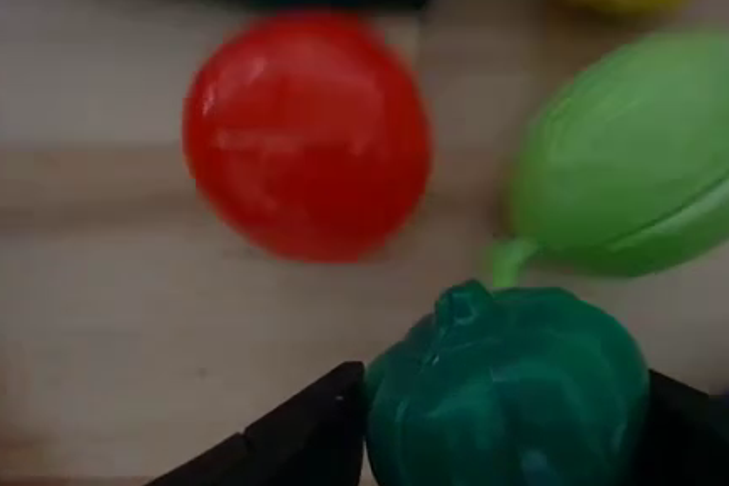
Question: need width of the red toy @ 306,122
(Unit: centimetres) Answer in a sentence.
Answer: The breadth of the red toy @ 306,122 is about 4.9 cm.

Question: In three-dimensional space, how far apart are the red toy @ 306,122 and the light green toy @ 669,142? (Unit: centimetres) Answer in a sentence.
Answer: The distance of the red toy @ 306,122 from the light green toy @ 669,142 is about 7.0 cm.

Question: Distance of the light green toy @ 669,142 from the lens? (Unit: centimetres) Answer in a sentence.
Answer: From the viewpoint of this photo, the light green toy @ 669,142 is 10.5 cm away.

